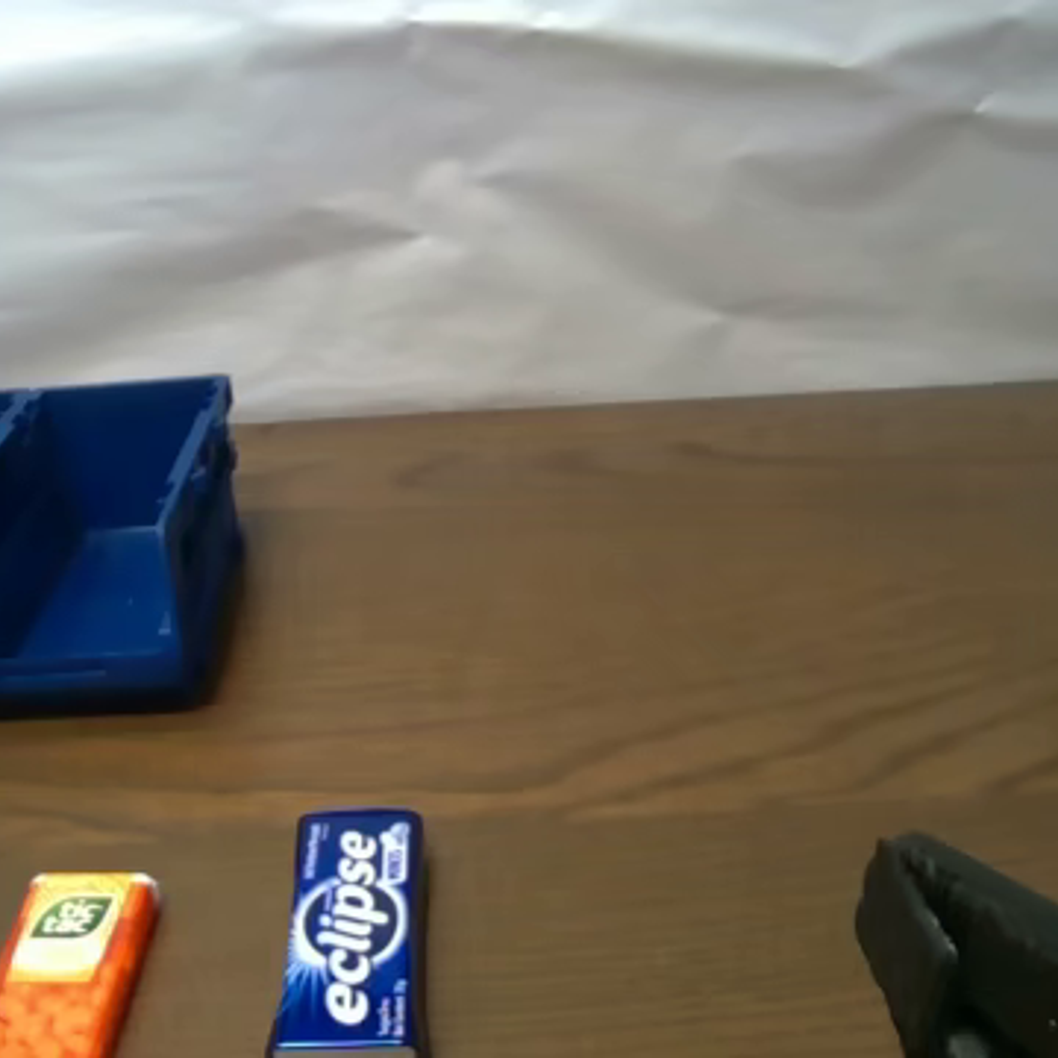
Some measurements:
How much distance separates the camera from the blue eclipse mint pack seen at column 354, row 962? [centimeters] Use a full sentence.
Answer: From the lens, the blue eclipse mint pack seen at column 354, row 962 is about 25.5 centimetres away.
